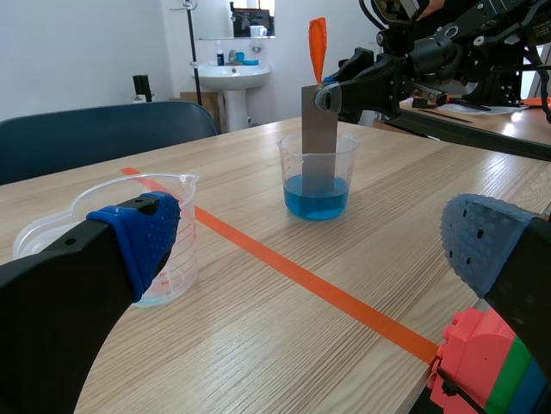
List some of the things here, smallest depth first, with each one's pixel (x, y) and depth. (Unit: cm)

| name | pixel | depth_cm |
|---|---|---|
| colourful plastic block | [533, 385] | 17.5 |
| colourful plastic block | [517, 361] | 17.6 |
| colourful plastic block | [476, 350] | 19.0 |
| orange tape strip | [408, 340] | 23.9 |
| clear plastic measuring cup | [180, 272] | 27.5 |
| orange tape strip | [154, 186] | 29.1 |
| clear plastic measuring cup | [316, 186] | 37.3 |
| dark blue chair | [42, 144] | 59.9 |
| white pedestal sink | [234, 81] | 213.6 |
| wall mirror | [213, 19] | 220.0 |
| cardboard box | [210, 102] | 230.1 |

